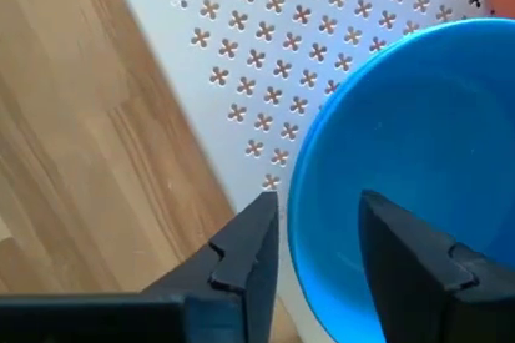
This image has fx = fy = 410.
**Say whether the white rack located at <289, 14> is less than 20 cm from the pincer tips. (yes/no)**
Yes

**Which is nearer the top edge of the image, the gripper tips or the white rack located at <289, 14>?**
The white rack located at <289, 14>

